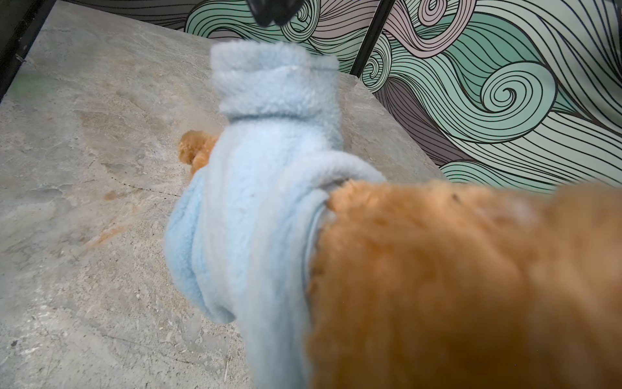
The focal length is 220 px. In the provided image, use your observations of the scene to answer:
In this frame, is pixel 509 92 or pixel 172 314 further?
pixel 509 92

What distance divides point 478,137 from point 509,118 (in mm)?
64

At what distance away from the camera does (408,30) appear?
25.35 inches

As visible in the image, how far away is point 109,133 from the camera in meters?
0.26

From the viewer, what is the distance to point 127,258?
0.19 meters

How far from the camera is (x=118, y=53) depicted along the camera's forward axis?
35.9 cm

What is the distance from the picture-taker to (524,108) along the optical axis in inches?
17.74

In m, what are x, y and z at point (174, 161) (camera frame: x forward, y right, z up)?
(0.273, -0.181, 0.035)

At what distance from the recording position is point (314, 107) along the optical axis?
8.2 cm

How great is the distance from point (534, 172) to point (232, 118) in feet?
1.94

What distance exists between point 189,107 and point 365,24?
2.079 feet

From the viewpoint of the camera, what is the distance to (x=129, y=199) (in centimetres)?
22.4

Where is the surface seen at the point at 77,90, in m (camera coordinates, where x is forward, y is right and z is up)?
(0.283, -0.314, 0.121)

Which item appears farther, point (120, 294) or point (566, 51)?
point (566, 51)

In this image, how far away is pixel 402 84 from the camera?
0.67 meters

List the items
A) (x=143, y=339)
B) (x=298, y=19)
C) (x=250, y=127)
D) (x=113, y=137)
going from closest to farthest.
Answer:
(x=250, y=127)
(x=143, y=339)
(x=113, y=137)
(x=298, y=19)

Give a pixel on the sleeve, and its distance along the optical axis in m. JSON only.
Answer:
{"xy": [272, 88], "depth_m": 0.078}

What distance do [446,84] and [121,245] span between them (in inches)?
27.50
